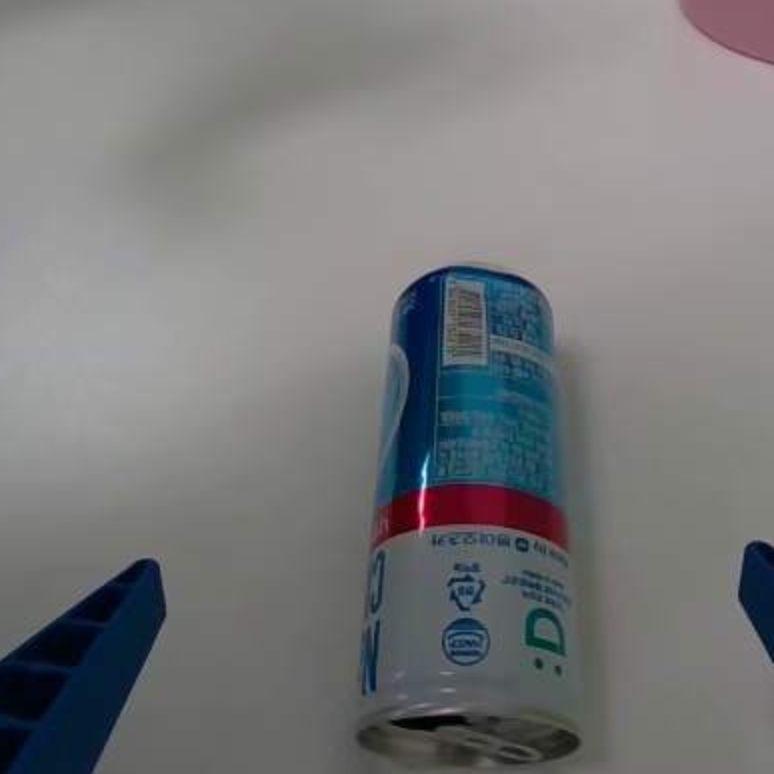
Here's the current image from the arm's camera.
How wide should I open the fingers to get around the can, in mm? Around 49 millimeters across.
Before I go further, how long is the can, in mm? Roughly 136 millimeters at its longest.
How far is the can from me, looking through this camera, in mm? Looks like 173 millimeters.
